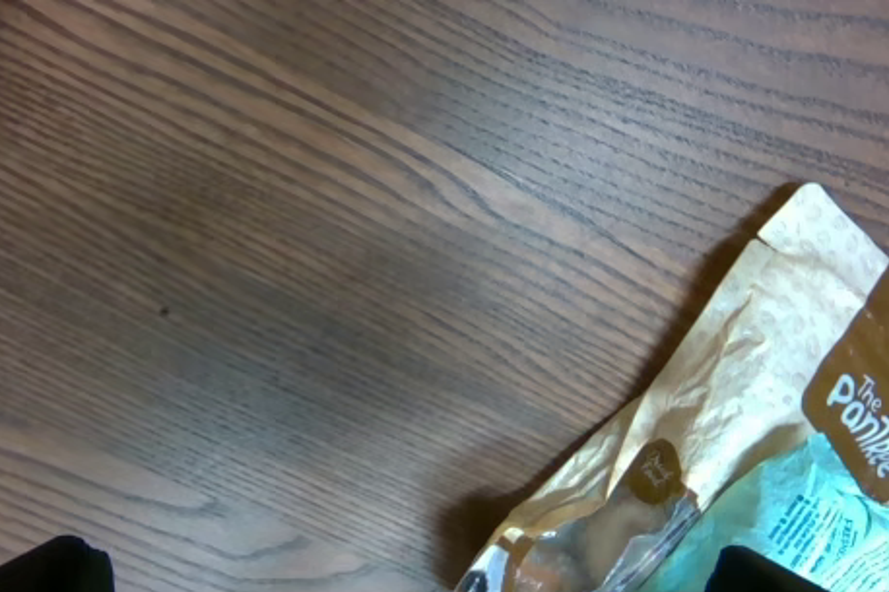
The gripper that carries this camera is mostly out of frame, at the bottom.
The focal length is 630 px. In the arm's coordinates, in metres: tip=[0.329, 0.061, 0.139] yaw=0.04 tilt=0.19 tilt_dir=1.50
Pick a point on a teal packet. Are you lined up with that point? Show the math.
Teal packet: at (794, 513)
Spot straight below the gripper: (391, 339)
Error right in the image ≈ 0.128 m
Error up in the image ≈ -0.043 m
Image right, in the arm's axes = (cos(yaw), sin(yaw)) = (cos(0.04), sin(0.04)) = (0.999, 0.040)
Image up, in the arm's axes = (-sin(yaw), cos(yaw)) = (-0.040, 0.999)
Move = error right * image right + error up * image up = 0.128 * (0.999, 0.040) + (-0.043) * (-0.040, 0.999) = (0.130, -0.038) m
Goal = tip + move = (0.329, 0.061) + (0.130, -0.038) = (0.459, 0.023) m
Length of the move = sqrt(0.130^2 + (-0.038)^2) = 0.135 m
Lined up (within 0.02 m)? 0.135 >= 0.02, so no
